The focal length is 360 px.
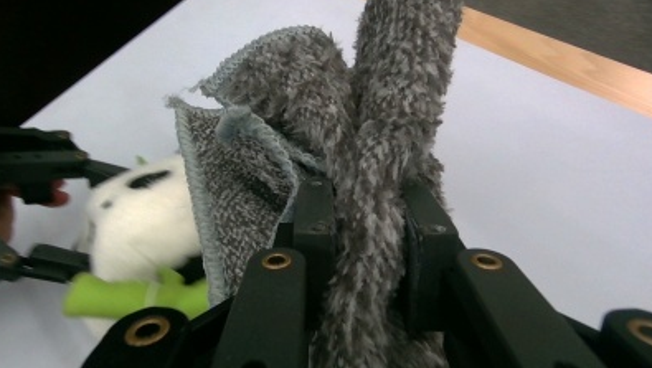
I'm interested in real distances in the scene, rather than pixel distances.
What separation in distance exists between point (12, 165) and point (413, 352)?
26.4 cm

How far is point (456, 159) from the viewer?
0.297 metres

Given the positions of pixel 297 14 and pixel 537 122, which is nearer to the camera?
pixel 537 122

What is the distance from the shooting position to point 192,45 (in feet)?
1.405

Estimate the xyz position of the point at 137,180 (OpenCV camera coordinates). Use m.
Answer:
(-0.119, -0.002, 0.228)

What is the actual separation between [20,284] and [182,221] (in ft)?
0.757

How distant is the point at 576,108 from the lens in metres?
0.298

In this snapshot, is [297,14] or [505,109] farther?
[297,14]

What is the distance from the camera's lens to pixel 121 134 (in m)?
0.385

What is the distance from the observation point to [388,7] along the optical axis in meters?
0.107

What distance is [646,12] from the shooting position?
111.6 centimetres

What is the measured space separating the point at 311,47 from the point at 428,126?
57mm

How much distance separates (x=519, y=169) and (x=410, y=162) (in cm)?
23.2

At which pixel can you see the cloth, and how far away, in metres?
(312,91), 0.111 metres

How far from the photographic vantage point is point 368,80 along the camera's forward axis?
0.351ft

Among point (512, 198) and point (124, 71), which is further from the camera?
point (124, 71)

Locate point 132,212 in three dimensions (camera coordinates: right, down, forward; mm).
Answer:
(-112, 16, 209)

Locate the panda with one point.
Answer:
(131, 221)

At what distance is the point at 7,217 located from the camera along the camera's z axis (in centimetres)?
24.8
